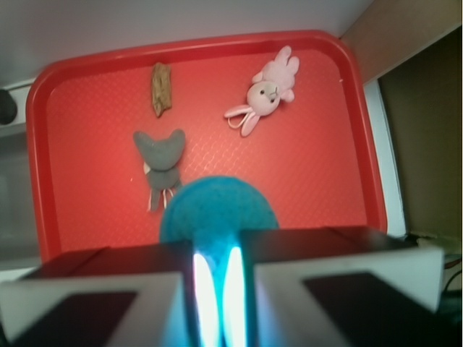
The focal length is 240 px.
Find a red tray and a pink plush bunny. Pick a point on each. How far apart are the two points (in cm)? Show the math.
Red tray: at (312, 181), depth ≈ 30.0 cm
Pink plush bunny: at (267, 92), depth ≈ 27.8 cm
Difference in the image plane ≈ 12.1 cm
Depth difference = 30.0 − 27.8 = 2.2 cm
Straight-line distance = √(difference in the image plane² + depth difference²) = √(12.1² + 2.2²) = 12.3 cm
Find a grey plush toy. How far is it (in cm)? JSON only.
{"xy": [160, 155], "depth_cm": 24.9}
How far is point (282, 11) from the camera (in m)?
0.262
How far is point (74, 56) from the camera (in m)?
0.274
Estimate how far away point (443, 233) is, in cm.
26.6
